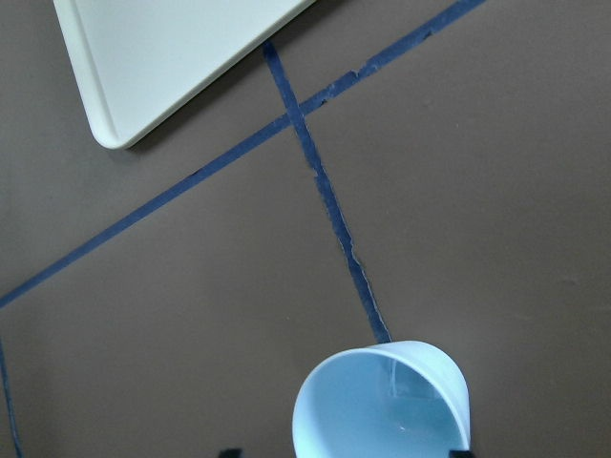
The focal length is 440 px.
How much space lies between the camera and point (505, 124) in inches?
9.69

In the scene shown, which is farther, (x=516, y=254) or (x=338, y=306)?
(x=338, y=306)

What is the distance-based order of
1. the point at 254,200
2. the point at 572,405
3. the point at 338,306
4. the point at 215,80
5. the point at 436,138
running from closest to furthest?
the point at 572,405, the point at 436,138, the point at 338,306, the point at 254,200, the point at 215,80

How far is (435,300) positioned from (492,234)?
1.94 inches

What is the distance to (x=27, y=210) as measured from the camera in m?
0.444

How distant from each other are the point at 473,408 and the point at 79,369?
0.335m

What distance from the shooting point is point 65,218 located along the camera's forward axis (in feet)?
1.364

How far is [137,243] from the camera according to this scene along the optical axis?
37.1 cm

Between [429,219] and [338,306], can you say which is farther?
[338,306]

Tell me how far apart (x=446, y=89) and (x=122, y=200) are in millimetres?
277

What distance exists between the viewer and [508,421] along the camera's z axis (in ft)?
0.781

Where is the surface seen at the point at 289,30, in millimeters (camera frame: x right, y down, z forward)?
(-12, -140, 313)

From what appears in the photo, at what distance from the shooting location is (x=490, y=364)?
244 millimetres

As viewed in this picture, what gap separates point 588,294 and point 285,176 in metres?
0.192

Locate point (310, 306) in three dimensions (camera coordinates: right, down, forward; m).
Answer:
(0.003, 0.053, 0.296)

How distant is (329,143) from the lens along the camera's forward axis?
29.5 centimetres

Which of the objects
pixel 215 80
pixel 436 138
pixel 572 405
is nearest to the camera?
pixel 572 405

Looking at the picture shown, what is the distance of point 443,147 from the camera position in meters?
0.261

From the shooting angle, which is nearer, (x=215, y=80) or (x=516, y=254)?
(x=516, y=254)

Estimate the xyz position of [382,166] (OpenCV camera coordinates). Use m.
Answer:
(0.048, -0.038, 0.278)

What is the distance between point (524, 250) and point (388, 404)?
11.5 cm

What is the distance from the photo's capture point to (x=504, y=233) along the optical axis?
24.4 cm

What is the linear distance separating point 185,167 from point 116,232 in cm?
9.2
